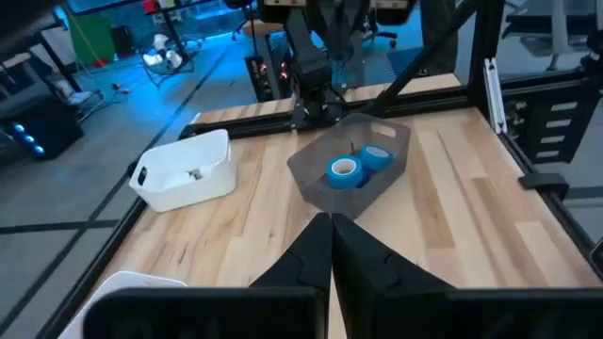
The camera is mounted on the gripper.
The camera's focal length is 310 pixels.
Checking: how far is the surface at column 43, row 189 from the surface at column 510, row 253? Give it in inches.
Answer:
The surface at column 510, row 253 lies at a distance from the surface at column 43, row 189 of about 130.5 inches.
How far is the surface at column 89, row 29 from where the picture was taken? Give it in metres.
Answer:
In camera coordinates, the surface at column 89, row 29 has a depth of 4.162 metres.
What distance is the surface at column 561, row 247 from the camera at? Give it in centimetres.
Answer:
In camera coordinates, the surface at column 561, row 247 has a depth of 39.1 centimetres.
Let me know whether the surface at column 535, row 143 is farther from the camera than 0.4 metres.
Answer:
yes
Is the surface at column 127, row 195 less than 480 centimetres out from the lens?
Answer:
yes
